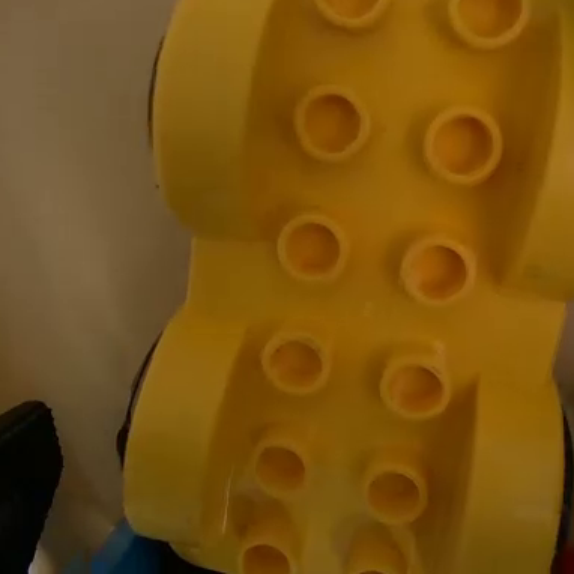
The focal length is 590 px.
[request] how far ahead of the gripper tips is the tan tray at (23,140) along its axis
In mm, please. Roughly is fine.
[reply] 29 mm
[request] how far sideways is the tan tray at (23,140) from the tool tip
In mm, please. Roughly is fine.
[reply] 56 mm to the left
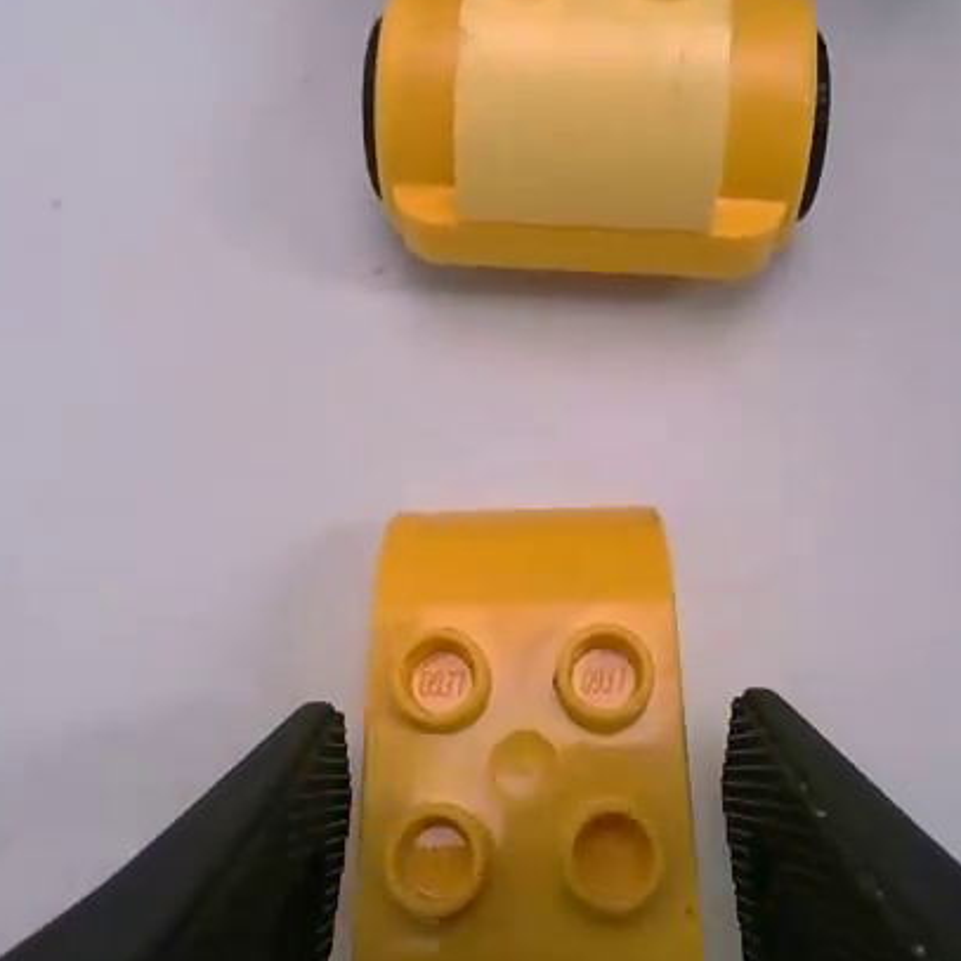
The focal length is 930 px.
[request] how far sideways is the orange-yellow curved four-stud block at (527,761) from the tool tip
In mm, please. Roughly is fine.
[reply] 1 mm to the left
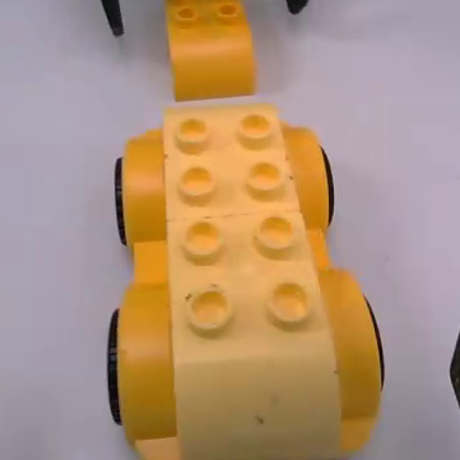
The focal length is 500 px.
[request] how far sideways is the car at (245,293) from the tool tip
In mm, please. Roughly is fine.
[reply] 7 mm to the right
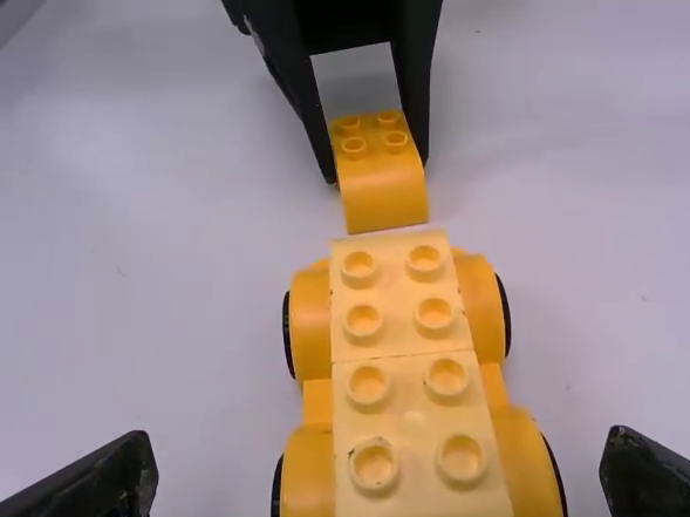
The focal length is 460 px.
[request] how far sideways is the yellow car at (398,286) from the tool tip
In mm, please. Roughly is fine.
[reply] 5 mm to the right
